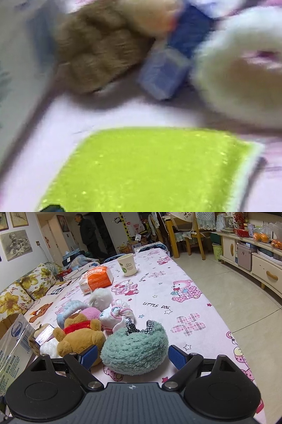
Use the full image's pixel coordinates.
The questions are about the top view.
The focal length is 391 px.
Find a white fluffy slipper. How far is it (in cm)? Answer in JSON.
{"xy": [269, 73], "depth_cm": 17.6}
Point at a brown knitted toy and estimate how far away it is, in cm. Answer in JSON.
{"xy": [105, 36], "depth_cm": 21.9}
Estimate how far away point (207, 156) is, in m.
0.156
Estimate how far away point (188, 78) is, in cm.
21.2
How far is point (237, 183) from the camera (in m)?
0.152
